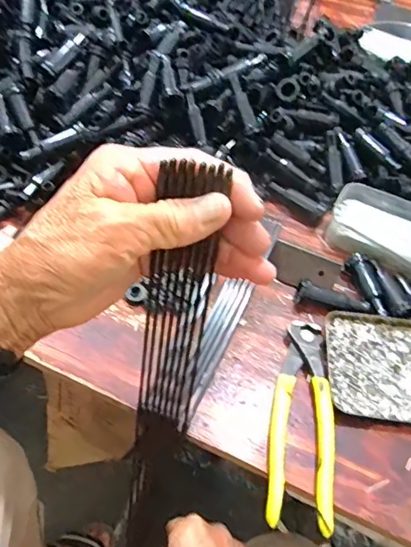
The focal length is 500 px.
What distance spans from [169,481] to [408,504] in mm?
751

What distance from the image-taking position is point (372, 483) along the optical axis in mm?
379

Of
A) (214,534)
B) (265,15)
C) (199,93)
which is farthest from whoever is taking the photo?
(265,15)

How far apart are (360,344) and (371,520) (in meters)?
0.144

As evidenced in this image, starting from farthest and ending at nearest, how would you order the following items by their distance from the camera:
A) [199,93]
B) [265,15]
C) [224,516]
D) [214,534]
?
[224,516] > [265,15] > [199,93] > [214,534]

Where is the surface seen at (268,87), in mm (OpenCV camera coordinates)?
(68, -203, 558)

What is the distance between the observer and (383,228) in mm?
612

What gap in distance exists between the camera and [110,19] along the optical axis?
22.99 inches

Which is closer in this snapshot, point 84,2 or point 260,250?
point 260,250

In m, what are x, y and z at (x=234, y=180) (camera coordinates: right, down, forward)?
(0.014, -0.046, 0.249)

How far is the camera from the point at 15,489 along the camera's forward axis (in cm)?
56.2

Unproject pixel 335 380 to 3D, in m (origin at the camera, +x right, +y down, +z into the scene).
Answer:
(0.109, 0.090, 0.421)

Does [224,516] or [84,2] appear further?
[224,516]

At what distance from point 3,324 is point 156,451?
2.937 feet

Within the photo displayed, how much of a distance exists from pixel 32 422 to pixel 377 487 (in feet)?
2.612

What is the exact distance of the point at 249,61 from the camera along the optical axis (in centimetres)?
56.7

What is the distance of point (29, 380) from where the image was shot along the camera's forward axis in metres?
1.093

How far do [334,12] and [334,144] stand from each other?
384 millimetres

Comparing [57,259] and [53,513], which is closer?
[57,259]

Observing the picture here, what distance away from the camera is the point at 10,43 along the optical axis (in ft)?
1.757

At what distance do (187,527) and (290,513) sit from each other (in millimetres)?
679

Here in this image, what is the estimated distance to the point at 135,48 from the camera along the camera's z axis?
1.876ft

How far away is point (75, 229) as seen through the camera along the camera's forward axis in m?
0.229
